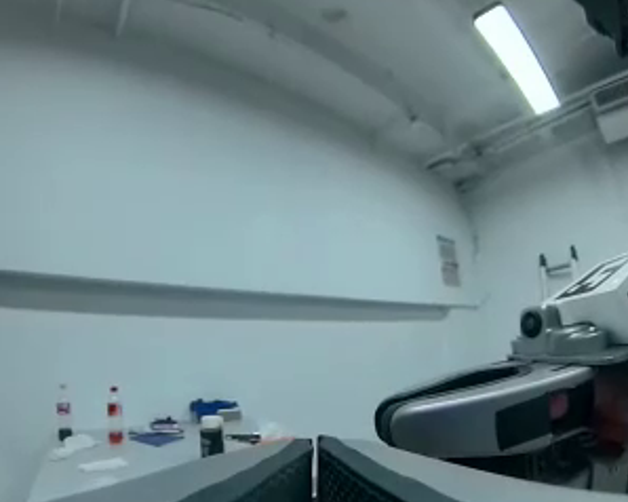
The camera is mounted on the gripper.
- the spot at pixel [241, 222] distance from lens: 187cm
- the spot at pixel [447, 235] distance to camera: 323cm
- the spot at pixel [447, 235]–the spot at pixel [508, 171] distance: 105cm
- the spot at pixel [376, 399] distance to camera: 231cm
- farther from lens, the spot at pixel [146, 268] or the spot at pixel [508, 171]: the spot at pixel [508, 171]
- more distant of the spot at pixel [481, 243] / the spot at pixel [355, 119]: the spot at pixel [481, 243]
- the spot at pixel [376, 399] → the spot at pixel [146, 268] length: 189cm
